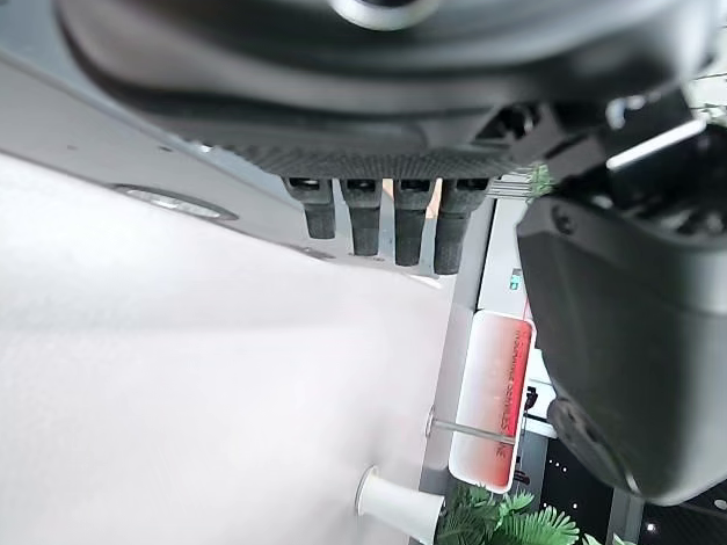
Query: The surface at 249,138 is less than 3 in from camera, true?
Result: Yes.
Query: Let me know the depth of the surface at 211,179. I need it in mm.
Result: 202 mm.
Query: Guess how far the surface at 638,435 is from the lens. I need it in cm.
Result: 6.4 cm.
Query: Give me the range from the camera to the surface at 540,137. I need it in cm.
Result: 5.6 cm.
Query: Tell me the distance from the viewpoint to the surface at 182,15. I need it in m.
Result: 0.045 m.
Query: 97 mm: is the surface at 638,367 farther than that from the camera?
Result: No.
